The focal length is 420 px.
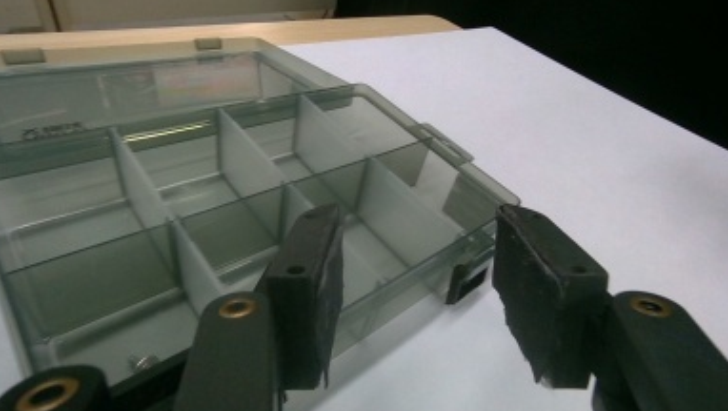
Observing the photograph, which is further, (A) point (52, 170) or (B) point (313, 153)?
(B) point (313, 153)

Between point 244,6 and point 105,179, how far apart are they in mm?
1485

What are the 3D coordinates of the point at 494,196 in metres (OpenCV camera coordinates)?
(0.068, -0.004, 0.213)

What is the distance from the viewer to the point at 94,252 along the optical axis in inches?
5.34

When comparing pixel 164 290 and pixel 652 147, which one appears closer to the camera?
pixel 164 290

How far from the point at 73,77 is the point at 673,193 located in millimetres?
452

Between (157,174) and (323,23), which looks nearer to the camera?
(157,174)

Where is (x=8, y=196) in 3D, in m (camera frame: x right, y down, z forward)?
(-0.148, -0.004, 0.177)

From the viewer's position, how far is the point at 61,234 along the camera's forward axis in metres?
0.18

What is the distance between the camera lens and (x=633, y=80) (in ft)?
2.51

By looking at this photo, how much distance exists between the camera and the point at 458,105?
0.37 meters

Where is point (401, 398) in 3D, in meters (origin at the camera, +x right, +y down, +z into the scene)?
(0.015, 0.076, 0.160)

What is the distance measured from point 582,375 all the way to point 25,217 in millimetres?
216

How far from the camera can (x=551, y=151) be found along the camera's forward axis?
1.119 ft

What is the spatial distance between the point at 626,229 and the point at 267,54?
0.30 metres

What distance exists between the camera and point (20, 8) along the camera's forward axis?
1.09 metres

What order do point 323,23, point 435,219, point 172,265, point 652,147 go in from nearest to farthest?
1. point 172,265
2. point 435,219
3. point 652,147
4. point 323,23

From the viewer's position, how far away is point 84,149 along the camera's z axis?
179mm

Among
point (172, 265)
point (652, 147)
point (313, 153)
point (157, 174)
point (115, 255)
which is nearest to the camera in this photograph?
point (115, 255)

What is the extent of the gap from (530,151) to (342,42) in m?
0.21

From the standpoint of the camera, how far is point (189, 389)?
54 millimetres

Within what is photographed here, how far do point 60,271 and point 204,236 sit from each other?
0.05 m

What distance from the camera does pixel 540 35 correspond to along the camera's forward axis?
91.1 centimetres
